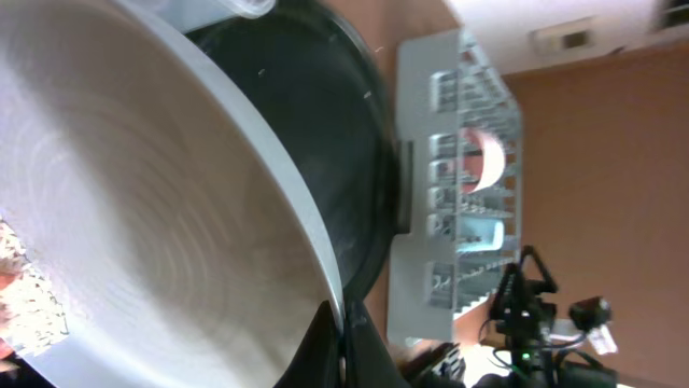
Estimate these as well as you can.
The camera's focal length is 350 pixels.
depth from camera for pixel column 309, row 81
Options: 39.5 centimeters | 127.9 centimeters | 230.1 centimeters | 71.1 centimeters
39.5 centimeters

How far into the scene is pixel column 536, row 88, counting from the camera?
Options: 100.6 centimeters | 176.4 centimeters
100.6 centimeters

I'd like the distance from the camera to pixel column 40, row 220.
Options: 26.0 centimeters | 12.3 centimeters | 54.8 centimeters
12.3 centimeters

Please report the distance between the lens and pixel column 436, row 324.
Options: 31.4 centimeters | 50.0 centimeters | 19.8 centimeters
50.0 centimeters

Pixel column 535, row 74 or pixel column 394, row 265, farther from camera?
Options: pixel column 394, row 265 | pixel column 535, row 74
pixel column 535, row 74

Straight-line distance, pixel column 482, row 269 to pixel column 394, row 265?
Options: 31.4 centimeters | 17.6 centimeters
31.4 centimeters

depth of pixel column 482, row 269
Options: 140.8 centimeters | 261.5 centimeters | 75.8 centimeters
75.8 centimeters

Using depth, how far is pixel column 535, row 74 from pixel column 309, row 81?
Options: 149.4 centimeters | 88.8 centimeters
88.8 centimeters

